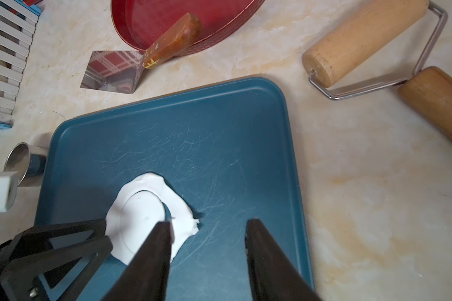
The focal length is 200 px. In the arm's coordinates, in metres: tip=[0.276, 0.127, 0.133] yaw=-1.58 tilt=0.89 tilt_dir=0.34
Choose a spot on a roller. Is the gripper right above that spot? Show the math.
Roller: at (429, 91)
Going straight down, the gripper lands at: (252, 218)
Error right in the picture ≈ 0.143 m
Error up in the picture ≈ 0.087 m
Picture right, in the arm's axes = (cos(yaw), sin(yaw)) = (cos(-1.58), sin(-1.58)) = (-0.009, -1.000)
Picture up, in the arm's axes = (-sin(yaw), cos(yaw)) = (1.000, -0.009)
Move = error right × picture right + error up × picture up = 0.143 × (-0.009, -1.000) + 0.087 × (1.000, -0.009) = (0.086, -0.144) m
Goal = tip + move = (0.276, 0.127) + (0.086, -0.144) = (0.362, -0.017) m
Distance to move = √(0.086² + (-0.144)²) = 0.168 m
Lined up (within 0.02 m)? 0.168 ≥ 0.02, so no
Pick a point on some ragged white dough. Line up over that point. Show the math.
Ragged white dough: at (135, 212)
Going straight down, the gripper lands at: (252, 218)
Error right in the picture ≈ -0.138 m
Error up in the picture ≈ 0.003 m
Picture right, in the arm's axes = (cos(yaw), sin(yaw)) = (cos(-1.58), sin(-1.58)) = (-0.009, -1.000)
Picture up, in the arm's axes = (-sin(yaw), cos(yaw)) = (1.000, -0.009)
Move = error right × picture right + error up × picture up = -0.138 × (-0.009, -1.000) + 0.003 × (1.000, -0.009) = (0.004, 0.138) m
Goal = tip + move = (0.276, 0.127) + (0.004, 0.138) = (0.280, 0.265) m
Distance to move = √(0.004² + 0.138²) = 0.138 m
Lined up to begin with (within 0.02 m)? 0.138 ≥ 0.02, so no
